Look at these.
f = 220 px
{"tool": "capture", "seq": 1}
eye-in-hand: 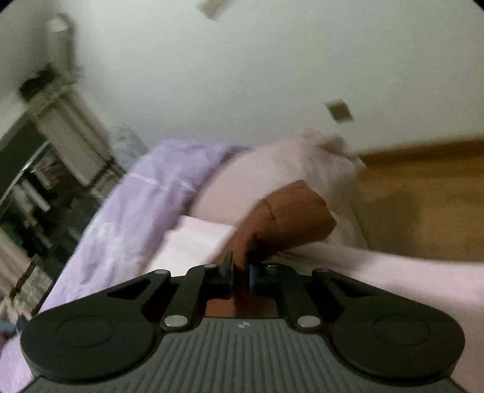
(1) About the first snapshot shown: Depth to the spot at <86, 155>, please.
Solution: Roughly 1947 millimeters.
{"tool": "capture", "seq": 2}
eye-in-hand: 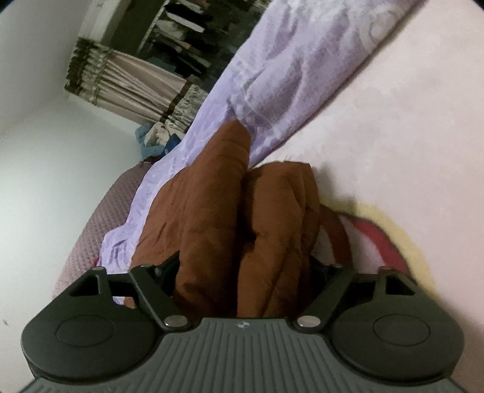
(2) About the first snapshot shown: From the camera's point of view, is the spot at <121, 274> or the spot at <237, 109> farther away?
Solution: The spot at <237, 109> lies farther out.
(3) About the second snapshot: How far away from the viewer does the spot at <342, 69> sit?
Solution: Roughly 210 millimeters.
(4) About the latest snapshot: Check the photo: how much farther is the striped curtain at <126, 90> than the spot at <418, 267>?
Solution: Something like 2025 millimeters.
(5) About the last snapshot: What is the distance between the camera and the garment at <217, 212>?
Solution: I'd say 113 millimeters.
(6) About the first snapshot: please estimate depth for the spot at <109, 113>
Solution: It's 1990 millimeters away.
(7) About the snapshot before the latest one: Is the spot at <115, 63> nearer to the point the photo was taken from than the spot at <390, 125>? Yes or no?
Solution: no
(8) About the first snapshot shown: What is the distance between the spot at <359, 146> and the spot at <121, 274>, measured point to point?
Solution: Roughly 1022 millimeters in a straight line.
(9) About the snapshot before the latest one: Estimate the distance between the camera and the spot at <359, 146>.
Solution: Somewhere near 918 millimeters.
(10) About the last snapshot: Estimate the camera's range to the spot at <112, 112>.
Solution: The camera is 2447 millimeters from the spot at <112, 112>.
